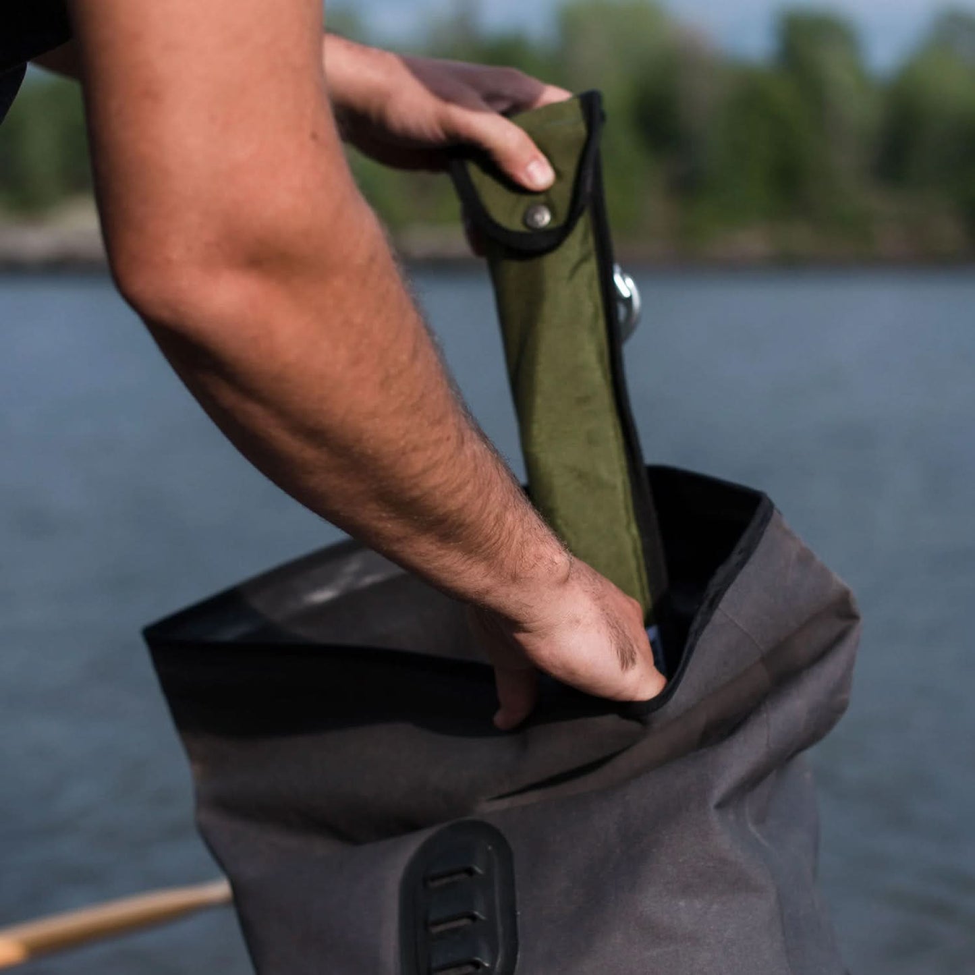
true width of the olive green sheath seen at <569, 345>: 2.7in
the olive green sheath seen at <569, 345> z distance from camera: 57.3in
